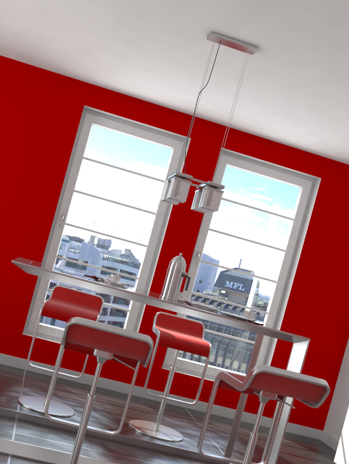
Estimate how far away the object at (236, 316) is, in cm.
362.9
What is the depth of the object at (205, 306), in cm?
383.4
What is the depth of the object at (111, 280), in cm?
403.0
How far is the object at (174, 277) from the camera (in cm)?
381.4
